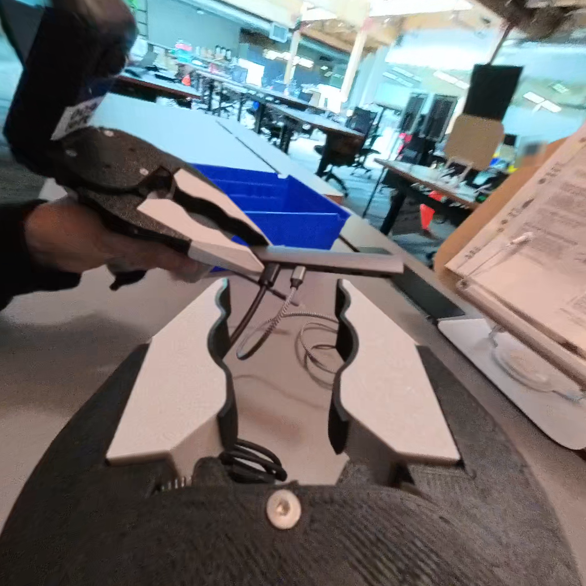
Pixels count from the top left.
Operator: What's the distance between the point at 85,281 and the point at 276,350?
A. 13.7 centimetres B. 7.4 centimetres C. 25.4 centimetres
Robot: C
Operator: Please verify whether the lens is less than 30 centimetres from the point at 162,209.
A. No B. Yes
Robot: B
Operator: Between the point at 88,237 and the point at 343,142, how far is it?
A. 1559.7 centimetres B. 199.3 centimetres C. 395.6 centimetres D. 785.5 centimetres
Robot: C
